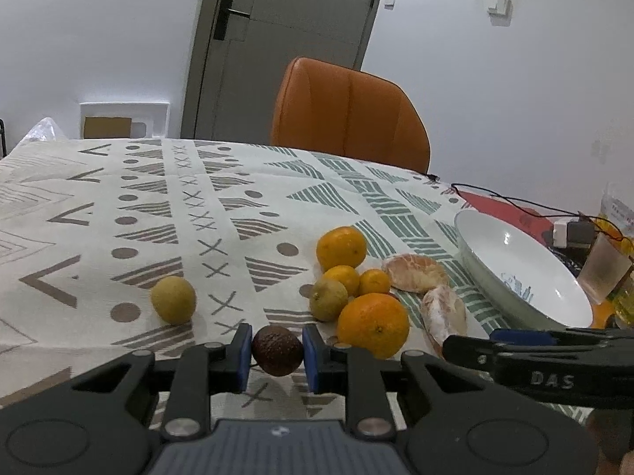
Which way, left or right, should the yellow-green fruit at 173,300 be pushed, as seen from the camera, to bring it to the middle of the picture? Right
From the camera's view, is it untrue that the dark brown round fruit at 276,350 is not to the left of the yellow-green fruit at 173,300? No
